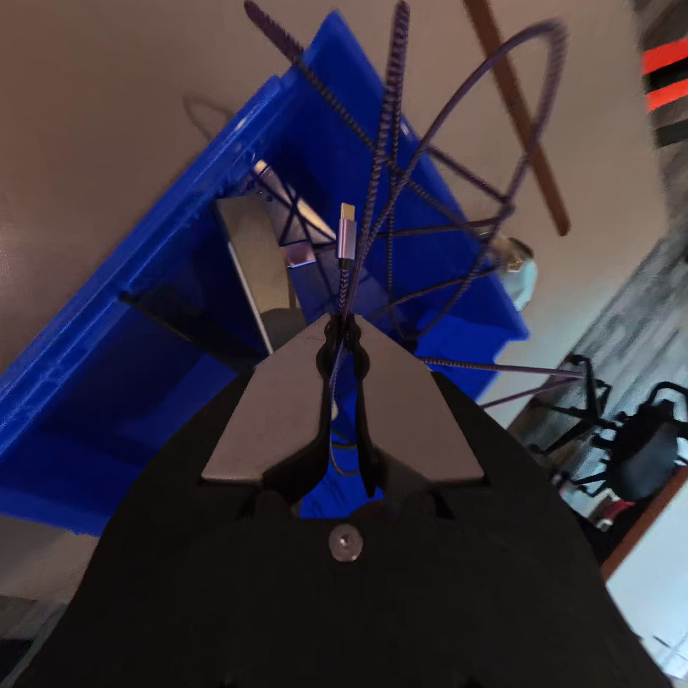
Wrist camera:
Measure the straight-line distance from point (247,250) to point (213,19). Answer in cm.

Around 15.3cm.

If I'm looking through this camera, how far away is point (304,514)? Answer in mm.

It's roughly 225mm from the lens.

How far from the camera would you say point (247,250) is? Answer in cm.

Its depth is about 14.5cm.

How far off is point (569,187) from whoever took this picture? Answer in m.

It's about 0.322m away.

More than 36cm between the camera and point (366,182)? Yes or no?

No.

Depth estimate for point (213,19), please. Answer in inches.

Maybe 6.8in.

